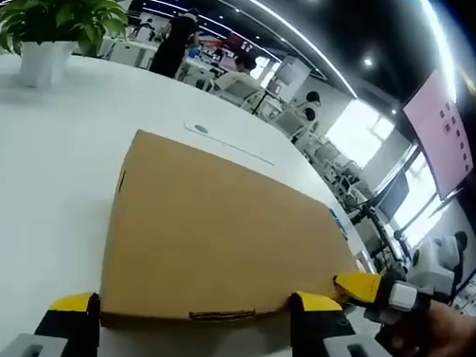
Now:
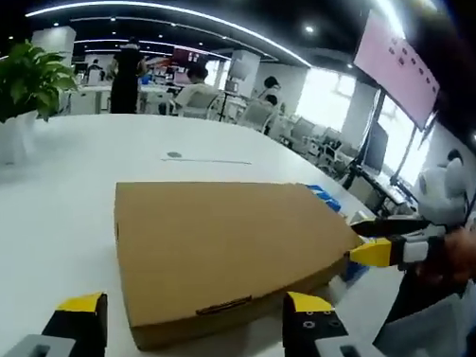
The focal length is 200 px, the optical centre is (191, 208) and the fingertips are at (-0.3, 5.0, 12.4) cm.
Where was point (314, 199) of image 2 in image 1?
[329, 219]
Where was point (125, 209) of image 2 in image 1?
[137, 160]
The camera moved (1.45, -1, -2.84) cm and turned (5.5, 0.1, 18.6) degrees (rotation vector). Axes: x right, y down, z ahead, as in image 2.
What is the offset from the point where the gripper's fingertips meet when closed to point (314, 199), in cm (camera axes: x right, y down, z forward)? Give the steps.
Same point in image 1: (329, 219)
Lens distortion: too large to triangulate
Depth ≈ 26.6 cm
Right of the camera ≈ 18.9 cm
Down from the camera ≈ -1.4 cm
Offset = (right, down, depth) - fingertips = (18.9, -1.4, 26.6) - (-0.3, 5.0, 12.4) = (19.2, -6.4, 14.2) cm
Between the fingers? no
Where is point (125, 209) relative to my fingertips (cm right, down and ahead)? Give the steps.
Same point in image 1: (137, 160)
Lens distortion: too large to triangulate
Depth ≈ 16.9 cm
Right of the camera ≈ -5.8 cm
Down from the camera ≈ 0.1 cm
Offset = (right, down, depth) - fingertips = (-5.8, 0.1, 16.9) - (-0.3, 5.0, 12.4) = (-5.5, -4.9, 4.5) cm
Between the fingers? no
